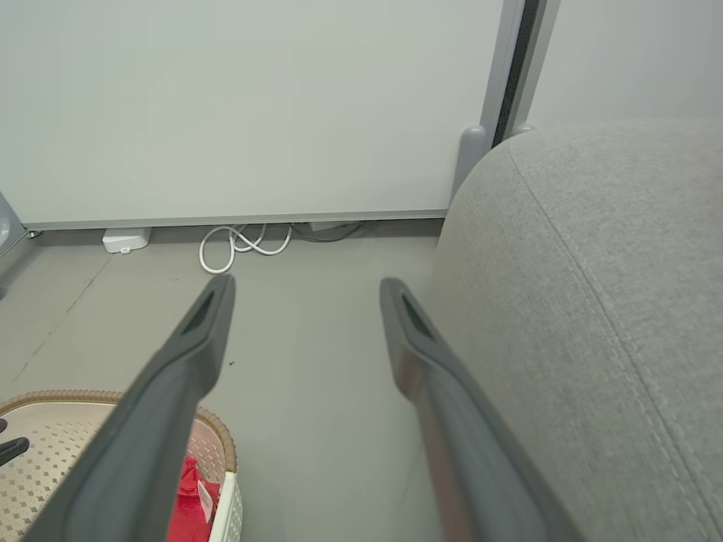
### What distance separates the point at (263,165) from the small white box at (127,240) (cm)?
36.9 centimeters

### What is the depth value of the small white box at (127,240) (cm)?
Maybe 74.3 centimeters.

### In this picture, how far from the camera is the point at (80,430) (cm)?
The depth is 36.6 centimeters.

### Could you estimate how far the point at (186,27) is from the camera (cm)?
49.4 centimeters.

